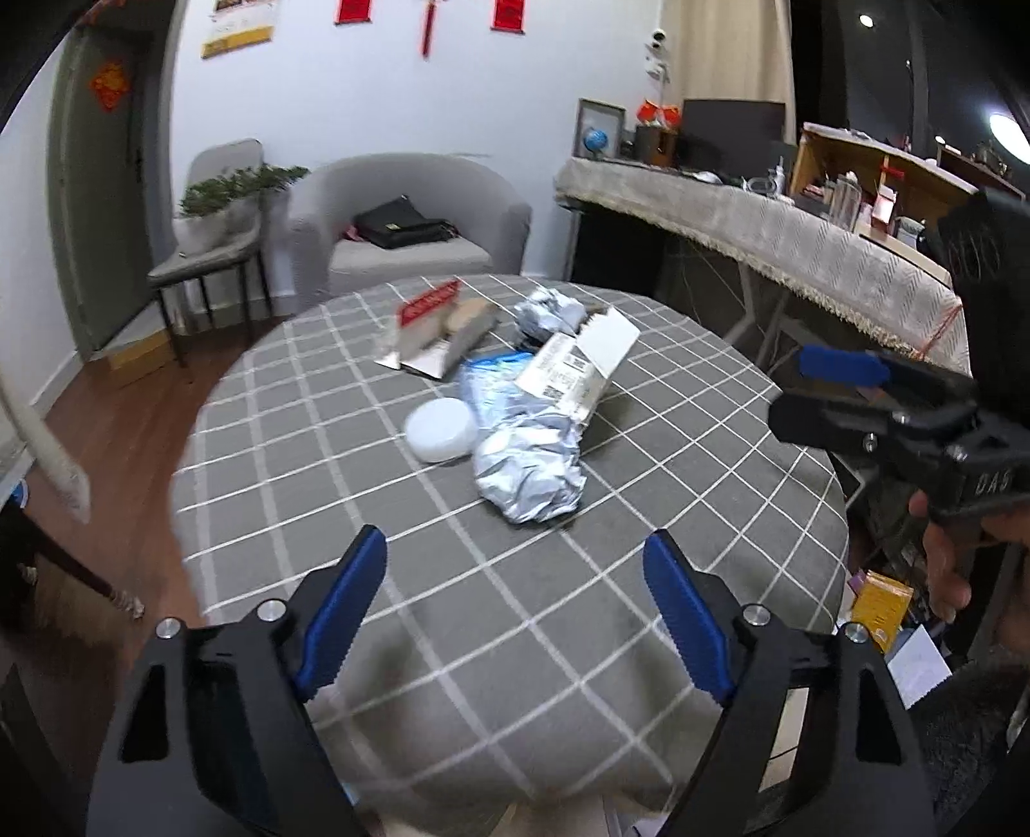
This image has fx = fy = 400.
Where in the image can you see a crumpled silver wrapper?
(528, 474)
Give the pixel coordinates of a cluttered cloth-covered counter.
(773, 226)
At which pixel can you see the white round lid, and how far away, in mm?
(441, 430), 205 millimeters
